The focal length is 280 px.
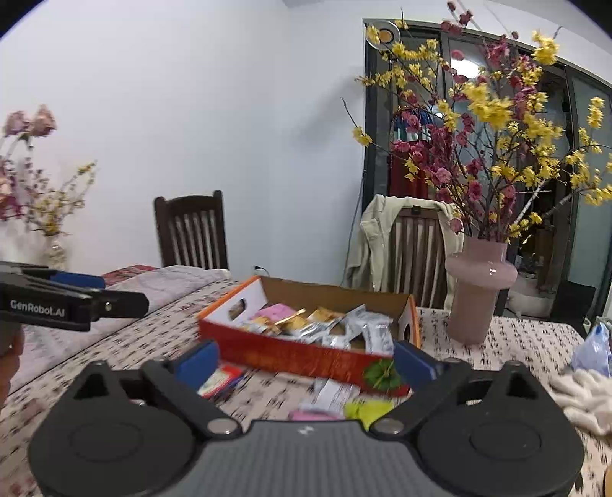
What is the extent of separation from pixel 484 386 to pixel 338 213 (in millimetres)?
1858

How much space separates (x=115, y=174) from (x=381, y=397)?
0.945 m

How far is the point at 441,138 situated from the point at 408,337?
34.0cm

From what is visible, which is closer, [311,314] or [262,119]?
[311,314]

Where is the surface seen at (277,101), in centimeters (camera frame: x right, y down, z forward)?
(-20.4, -119.2, 167.3)

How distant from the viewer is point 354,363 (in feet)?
1.124

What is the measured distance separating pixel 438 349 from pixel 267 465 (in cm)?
48.5

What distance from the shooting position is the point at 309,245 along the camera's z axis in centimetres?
195.6

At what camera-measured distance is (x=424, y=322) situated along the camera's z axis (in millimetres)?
550

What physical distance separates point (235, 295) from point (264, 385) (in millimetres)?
196

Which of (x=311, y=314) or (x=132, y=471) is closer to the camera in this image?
(x=132, y=471)

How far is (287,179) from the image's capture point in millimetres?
1846

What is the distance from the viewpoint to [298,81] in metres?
1.637

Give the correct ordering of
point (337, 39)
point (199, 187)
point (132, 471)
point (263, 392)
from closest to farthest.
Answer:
point (132, 471), point (263, 392), point (199, 187), point (337, 39)

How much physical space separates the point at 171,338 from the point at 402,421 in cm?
49.1

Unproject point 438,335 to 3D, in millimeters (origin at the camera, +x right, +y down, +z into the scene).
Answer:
(253, 115, 499)

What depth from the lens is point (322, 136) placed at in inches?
68.86

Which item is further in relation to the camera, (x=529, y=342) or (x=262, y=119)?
(x=262, y=119)

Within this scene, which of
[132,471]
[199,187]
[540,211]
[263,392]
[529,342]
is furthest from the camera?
[540,211]

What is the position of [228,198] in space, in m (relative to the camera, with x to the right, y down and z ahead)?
(-0.400, -0.392, 1.376)

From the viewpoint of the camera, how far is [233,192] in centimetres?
140.5

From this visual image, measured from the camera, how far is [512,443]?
0.133 ft

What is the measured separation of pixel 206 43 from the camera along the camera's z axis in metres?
0.911
